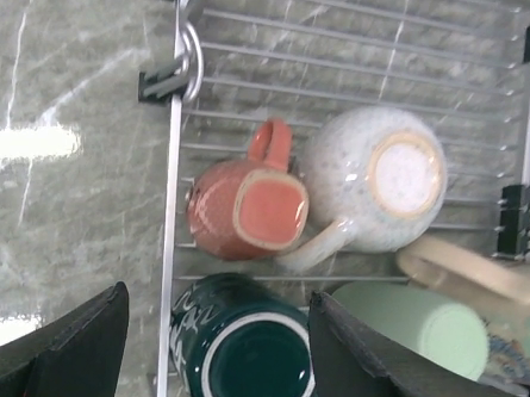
Input: What's the distance from the claw tips to the cream mug located at (374, 168)?
Output: 16.5 cm.
Input: Is the salmon mug located at (247, 208) rightward of where the gripper currently is? Return a boolean.
Output: True
Input: The dish rack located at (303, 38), relative to the gripper: left side or right side?
Output: Right.
Input: What's the left-right separation from the fingertips to the dark teal mug located at (239, 341)?
Output: 0.7 cm to the right.
